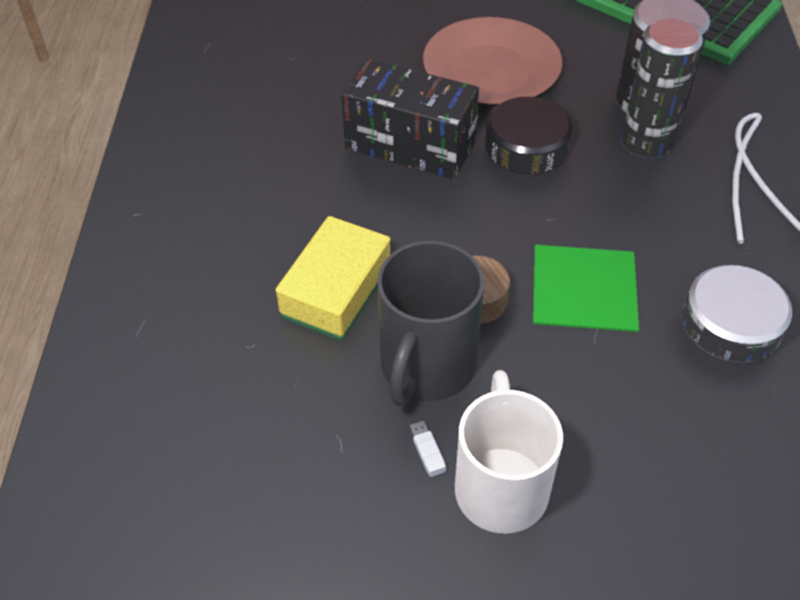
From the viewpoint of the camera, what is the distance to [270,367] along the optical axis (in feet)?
2.71

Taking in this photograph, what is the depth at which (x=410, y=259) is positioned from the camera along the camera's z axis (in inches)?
30.67

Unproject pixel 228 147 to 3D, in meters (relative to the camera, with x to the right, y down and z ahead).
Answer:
(-0.176, -0.156, 0.997)

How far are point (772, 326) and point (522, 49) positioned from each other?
445mm

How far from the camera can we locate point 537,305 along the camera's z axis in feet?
2.83

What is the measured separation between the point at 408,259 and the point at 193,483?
0.797ft

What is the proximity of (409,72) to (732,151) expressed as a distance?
0.34m

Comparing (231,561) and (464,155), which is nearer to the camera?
(231,561)

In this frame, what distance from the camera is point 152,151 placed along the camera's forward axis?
99.4cm

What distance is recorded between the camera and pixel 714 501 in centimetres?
74.4

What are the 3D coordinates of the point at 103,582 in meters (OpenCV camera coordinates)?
(-0.215, 0.205, 0.707)

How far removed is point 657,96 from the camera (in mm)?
917

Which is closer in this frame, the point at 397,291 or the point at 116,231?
the point at 397,291

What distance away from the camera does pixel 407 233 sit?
920mm

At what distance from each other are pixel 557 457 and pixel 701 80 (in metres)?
0.56

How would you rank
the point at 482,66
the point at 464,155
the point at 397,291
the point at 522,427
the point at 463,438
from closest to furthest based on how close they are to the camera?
the point at 463,438 < the point at 522,427 < the point at 397,291 < the point at 464,155 < the point at 482,66

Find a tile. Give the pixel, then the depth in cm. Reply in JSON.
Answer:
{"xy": [585, 288], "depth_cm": 87.3}

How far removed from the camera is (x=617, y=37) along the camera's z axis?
110.8cm
